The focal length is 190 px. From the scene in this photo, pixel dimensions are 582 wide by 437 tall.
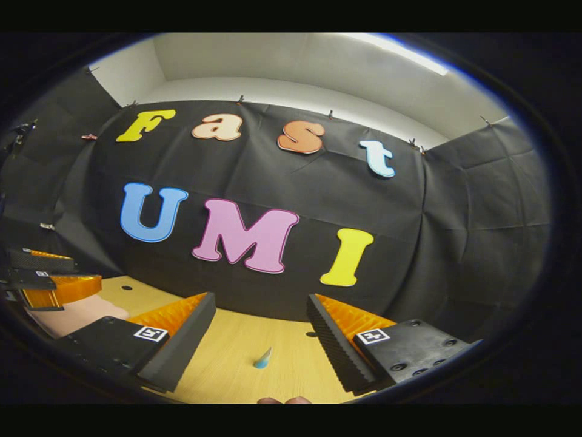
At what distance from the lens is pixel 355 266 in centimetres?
73.6

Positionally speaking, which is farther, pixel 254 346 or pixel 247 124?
pixel 247 124

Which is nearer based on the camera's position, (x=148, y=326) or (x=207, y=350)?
(x=148, y=326)

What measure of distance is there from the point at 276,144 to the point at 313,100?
0.534m

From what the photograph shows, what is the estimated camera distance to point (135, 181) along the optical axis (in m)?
0.594

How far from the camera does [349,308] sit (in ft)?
0.369

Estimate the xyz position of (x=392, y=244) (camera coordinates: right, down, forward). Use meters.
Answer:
(0.501, 0.129, 0.773)

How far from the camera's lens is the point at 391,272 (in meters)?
0.765

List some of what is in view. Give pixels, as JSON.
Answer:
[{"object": "pink suitcase", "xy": [75, 312]}, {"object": "table", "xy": [236, 371]}]

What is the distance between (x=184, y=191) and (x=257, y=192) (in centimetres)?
30.6

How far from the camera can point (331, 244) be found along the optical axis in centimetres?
72.9

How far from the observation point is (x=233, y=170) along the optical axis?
69.5 centimetres

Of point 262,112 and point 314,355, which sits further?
point 262,112

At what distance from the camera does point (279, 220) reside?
70.4 centimetres

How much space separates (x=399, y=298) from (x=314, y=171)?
84.5 centimetres

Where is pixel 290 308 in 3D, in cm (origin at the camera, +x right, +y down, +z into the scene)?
(1.0, 42.5, 69.3)

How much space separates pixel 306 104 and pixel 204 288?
1213 mm

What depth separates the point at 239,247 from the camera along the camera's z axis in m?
0.674
